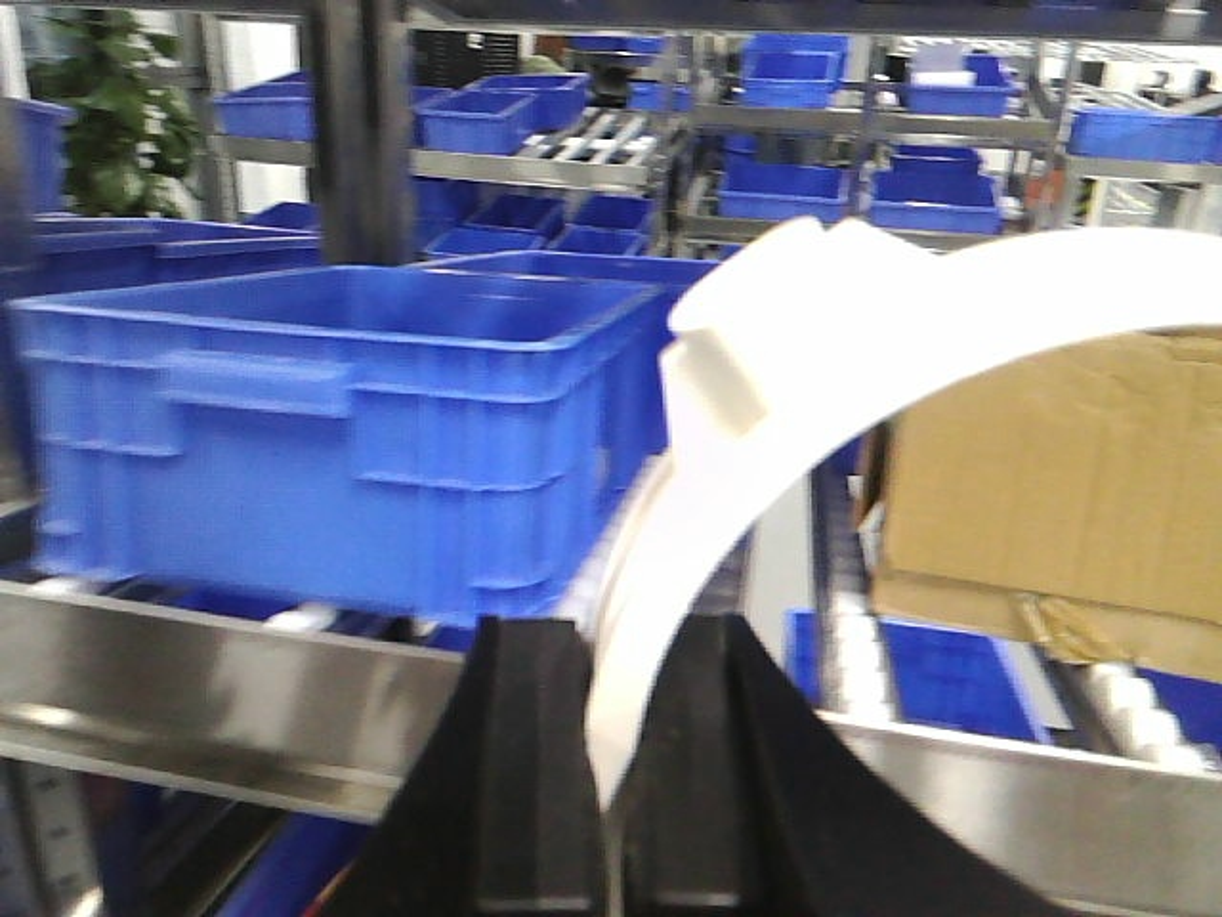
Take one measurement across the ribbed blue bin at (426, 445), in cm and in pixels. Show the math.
Real size ≈ 45.7 cm
Opposite edges: (39, 422), (639, 459)
Size in pixels = √((639 - 39)² + (459 - 422)²) = 601 px
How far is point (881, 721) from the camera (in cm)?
48.3
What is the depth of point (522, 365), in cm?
49.6
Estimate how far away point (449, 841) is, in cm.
7.6
